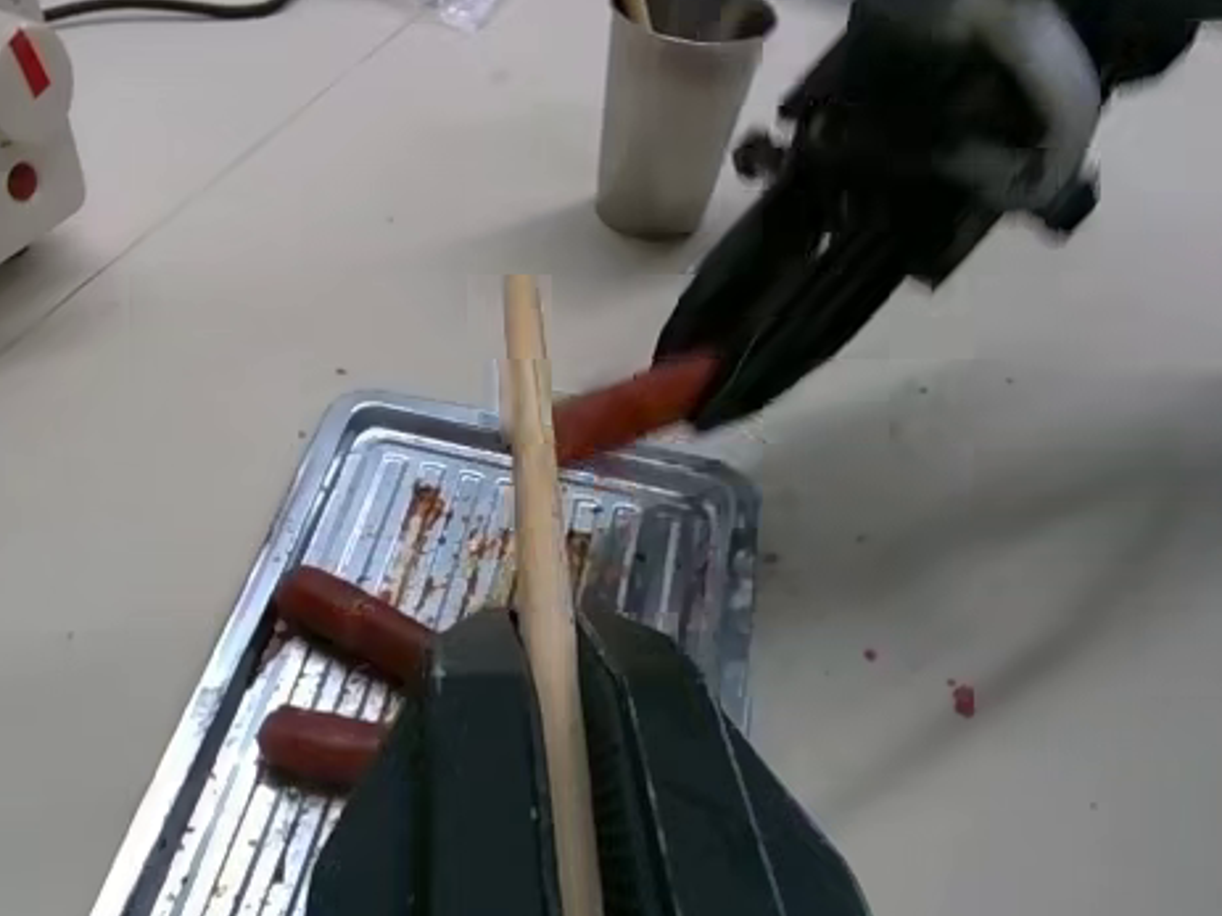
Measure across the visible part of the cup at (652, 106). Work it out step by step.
Actual size ~ 5.1 cm
Opposite edges: (605, 103), (737, 112)
Size in the image = sqrt((737 - 605)**2 + (112 - 103)**2) = 132 px
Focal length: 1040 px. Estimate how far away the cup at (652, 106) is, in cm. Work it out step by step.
Depth = focal length * actual size / size in the image = 1040 * 5.1 / 132 = 40.2 cm
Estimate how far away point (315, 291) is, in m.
0.383
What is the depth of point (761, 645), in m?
0.279
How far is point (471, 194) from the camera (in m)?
0.432
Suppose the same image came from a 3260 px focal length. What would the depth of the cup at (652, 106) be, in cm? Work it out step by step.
Depth = focal length * actual size / size in the image = 3260 * 5.1 / 132 = 126.0 cm
